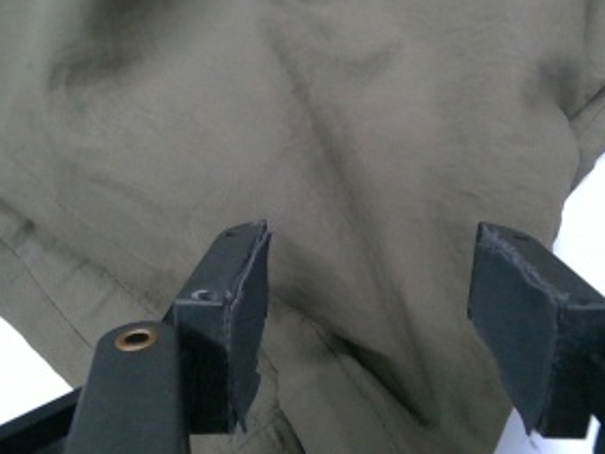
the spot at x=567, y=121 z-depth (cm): 16.2
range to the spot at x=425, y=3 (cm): 17.7
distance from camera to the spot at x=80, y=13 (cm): 17.8
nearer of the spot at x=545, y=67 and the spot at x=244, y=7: spot at x=545, y=67
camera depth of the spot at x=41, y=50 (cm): 17.8
